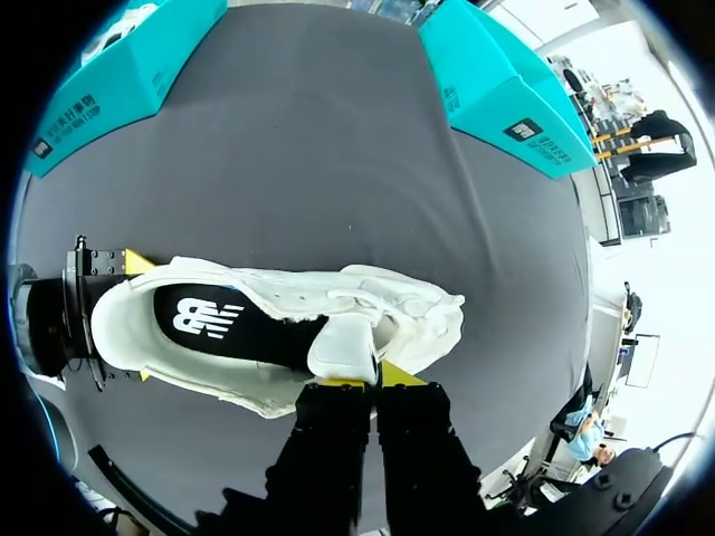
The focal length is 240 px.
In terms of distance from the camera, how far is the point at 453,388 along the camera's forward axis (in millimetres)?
271

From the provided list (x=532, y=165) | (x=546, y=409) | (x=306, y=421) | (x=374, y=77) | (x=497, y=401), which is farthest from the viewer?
(x=546, y=409)

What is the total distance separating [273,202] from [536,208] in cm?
45.1

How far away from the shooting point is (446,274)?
26.8 centimetres

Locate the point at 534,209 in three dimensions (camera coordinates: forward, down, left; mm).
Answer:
(364, -126, -306)

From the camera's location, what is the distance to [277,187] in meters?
0.196

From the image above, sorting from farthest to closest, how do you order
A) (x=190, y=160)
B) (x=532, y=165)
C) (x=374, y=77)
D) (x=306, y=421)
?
1. (x=532, y=165)
2. (x=374, y=77)
3. (x=190, y=160)
4. (x=306, y=421)

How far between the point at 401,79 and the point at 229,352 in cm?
39.3

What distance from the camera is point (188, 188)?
16.0 cm

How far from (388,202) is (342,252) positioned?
74mm

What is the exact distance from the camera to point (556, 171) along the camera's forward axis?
375 mm

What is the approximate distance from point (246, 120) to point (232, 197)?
0.092 meters

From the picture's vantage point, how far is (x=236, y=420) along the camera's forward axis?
17.1 centimetres

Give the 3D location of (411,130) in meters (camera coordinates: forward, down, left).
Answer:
(0.257, -0.185, -0.046)

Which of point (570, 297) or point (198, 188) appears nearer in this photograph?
point (198, 188)

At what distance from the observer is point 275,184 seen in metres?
0.196

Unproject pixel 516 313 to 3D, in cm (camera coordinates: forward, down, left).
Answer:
(32.6, 6.2, -22.7)

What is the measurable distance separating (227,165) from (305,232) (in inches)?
4.24

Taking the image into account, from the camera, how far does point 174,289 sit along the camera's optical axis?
0.122 meters

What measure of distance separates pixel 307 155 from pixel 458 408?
1.196ft

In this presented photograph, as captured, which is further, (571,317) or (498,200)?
(571,317)

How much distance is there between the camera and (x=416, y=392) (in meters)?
0.086
